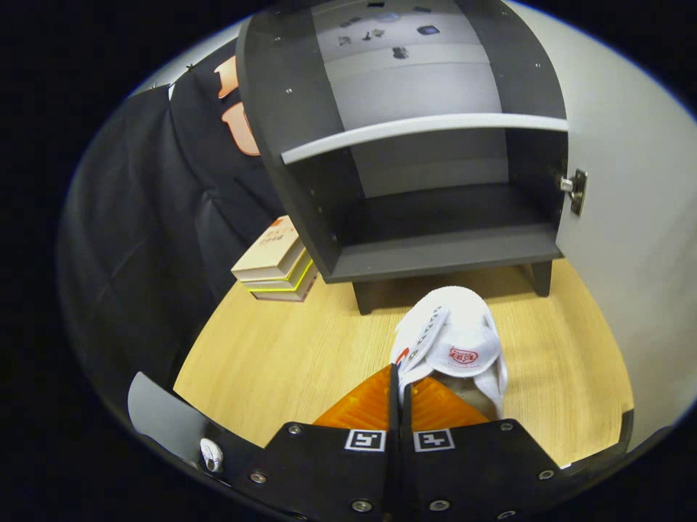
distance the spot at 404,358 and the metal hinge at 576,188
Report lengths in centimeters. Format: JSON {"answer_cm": 26.1}
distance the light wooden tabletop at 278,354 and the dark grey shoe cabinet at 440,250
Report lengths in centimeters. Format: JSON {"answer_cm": 34.7}
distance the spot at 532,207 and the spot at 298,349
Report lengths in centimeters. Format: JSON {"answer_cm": 51.2}
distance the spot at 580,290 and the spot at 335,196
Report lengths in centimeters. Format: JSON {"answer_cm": 49.1}
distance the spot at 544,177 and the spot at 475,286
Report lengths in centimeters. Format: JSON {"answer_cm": 24.9}
